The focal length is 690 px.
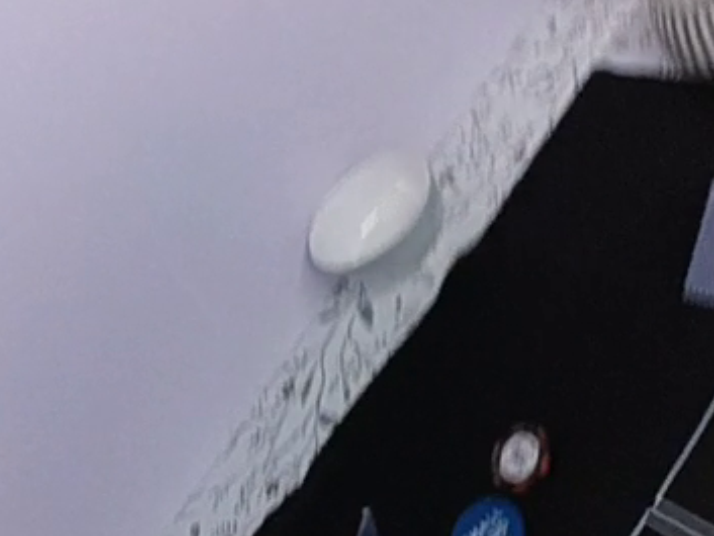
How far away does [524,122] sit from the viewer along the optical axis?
1.984ft

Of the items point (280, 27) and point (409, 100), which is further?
point (409, 100)

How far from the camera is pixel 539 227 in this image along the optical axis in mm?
514

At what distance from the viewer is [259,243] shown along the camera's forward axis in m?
0.58

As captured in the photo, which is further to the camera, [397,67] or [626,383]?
[397,67]

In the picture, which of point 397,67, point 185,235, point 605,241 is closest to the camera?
point 605,241

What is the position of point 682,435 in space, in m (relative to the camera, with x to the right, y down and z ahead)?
(0.182, 0.090, 0.348)

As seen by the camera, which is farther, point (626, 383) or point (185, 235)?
point (185, 235)

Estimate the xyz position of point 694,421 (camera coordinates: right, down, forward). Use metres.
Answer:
(0.190, 0.083, 0.348)

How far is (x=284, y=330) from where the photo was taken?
0.61 meters

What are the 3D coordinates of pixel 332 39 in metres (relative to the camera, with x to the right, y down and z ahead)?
(-0.020, -0.198, 0.577)

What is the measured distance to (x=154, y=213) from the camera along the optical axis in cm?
51.8

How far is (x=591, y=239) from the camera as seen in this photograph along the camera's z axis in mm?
476

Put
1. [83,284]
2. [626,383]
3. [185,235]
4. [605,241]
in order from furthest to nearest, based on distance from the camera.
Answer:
[185,235], [83,284], [605,241], [626,383]

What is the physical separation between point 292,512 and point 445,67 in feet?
1.42

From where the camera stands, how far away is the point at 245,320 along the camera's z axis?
0.58 m

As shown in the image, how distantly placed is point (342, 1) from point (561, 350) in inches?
13.74

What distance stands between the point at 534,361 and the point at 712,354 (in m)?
0.12

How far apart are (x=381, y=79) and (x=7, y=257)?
355 mm

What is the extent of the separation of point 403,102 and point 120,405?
1.210ft

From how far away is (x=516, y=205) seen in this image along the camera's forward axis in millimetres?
545

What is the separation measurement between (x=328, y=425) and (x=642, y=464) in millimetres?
255

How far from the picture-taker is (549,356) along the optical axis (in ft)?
1.44
